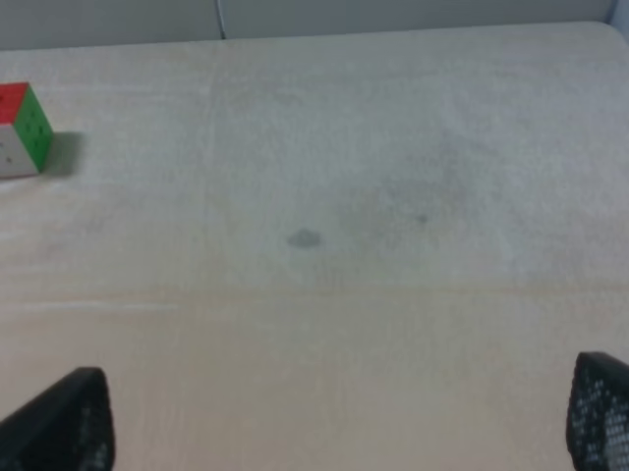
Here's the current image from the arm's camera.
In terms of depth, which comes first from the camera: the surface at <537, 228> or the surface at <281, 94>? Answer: The surface at <537, 228>.
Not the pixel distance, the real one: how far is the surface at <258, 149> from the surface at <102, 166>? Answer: 0.139 m.
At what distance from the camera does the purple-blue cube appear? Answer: No purple-blue cube visible.
